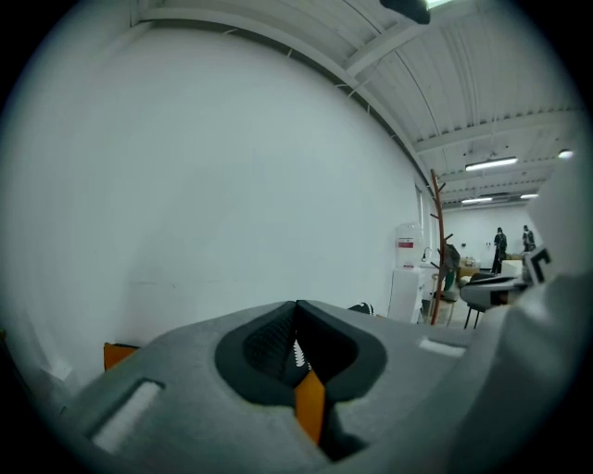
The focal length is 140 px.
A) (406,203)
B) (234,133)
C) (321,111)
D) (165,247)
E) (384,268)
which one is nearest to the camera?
(165,247)

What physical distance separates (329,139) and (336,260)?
2.715 ft

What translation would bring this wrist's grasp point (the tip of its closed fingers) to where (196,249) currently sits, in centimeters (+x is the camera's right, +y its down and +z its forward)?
(-37.3, 0.2, 34.6)

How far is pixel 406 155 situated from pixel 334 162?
2289 mm

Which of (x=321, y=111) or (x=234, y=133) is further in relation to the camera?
(x=321, y=111)

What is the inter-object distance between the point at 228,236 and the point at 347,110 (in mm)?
1525

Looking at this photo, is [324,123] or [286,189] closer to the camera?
[286,189]

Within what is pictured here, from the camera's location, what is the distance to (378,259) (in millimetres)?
1102

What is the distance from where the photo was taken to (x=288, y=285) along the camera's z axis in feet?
2.121

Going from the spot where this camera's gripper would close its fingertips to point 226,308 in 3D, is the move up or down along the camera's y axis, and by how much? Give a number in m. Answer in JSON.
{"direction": "down", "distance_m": 0.246}

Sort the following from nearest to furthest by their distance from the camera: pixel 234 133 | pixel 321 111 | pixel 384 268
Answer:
pixel 234 133 < pixel 321 111 < pixel 384 268

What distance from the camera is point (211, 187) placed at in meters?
0.489

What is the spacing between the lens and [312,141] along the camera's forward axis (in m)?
0.772

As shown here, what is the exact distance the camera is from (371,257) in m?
1.034

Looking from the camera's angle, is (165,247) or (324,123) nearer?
(165,247)

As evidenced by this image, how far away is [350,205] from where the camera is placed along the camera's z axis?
918mm

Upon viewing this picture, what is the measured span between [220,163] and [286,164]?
31.8 cm

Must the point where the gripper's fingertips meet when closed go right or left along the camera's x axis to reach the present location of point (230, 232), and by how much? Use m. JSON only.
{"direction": "left", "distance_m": 0.266}

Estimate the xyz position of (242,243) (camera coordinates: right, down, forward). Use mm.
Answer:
(-216, 34, 547)

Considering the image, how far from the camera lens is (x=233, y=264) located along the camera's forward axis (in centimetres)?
52.5

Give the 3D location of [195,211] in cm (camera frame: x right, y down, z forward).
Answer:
(-37.3, -8.7, 45.9)

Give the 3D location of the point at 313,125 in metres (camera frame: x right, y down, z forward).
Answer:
(0.120, -0.726, 0.786)

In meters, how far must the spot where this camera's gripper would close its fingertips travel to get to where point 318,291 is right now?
0.691

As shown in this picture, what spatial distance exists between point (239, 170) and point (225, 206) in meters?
0.171

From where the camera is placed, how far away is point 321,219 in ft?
2.520

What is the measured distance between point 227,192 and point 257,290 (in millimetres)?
429

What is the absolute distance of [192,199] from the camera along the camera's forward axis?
17.78 inches
